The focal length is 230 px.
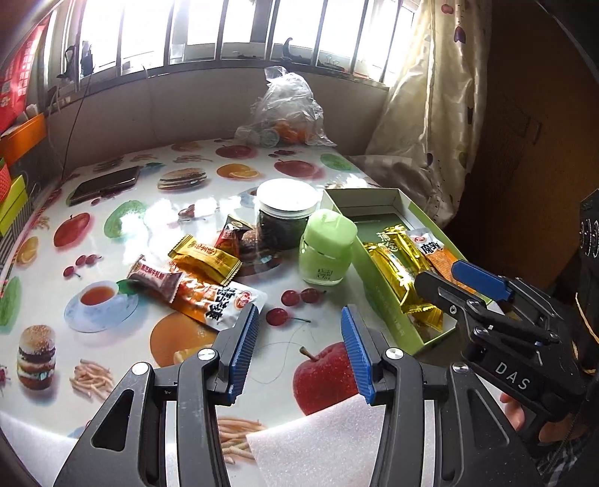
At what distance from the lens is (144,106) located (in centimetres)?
41.1

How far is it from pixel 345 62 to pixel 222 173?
22.81 inches

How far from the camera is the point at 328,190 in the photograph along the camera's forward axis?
12.68 inches

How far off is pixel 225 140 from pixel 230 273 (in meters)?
0.445

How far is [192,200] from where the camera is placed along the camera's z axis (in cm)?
32.1

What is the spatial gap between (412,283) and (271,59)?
0.657 meters

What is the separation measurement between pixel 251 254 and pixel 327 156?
358 millimetres

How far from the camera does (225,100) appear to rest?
500 mm

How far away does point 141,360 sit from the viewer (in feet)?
0.499

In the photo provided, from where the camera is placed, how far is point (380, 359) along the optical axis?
0.243ft

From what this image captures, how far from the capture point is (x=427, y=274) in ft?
0.448

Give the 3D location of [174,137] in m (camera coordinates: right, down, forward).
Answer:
(-0.332, -0.309, 0.503)

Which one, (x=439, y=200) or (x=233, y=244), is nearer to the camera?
(x=233, y=244)

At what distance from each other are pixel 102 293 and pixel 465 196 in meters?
1.074

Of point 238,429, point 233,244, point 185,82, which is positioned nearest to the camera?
point 238,429

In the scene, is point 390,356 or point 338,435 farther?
point 338,435

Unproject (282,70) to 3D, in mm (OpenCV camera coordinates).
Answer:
(-35, -422, 412)

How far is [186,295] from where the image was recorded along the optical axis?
202 millimetres

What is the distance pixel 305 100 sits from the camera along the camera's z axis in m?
0.438

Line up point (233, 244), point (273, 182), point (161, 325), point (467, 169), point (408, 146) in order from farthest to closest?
point (408, 146) → point (467, 169) → point (273, 182) → point (233, 244) → point (161, 325)

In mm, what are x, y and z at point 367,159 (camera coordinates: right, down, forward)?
(228, -300, 687)

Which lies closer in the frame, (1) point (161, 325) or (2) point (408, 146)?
(1) point (161, 325)

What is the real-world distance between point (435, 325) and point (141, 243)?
0.347 meters
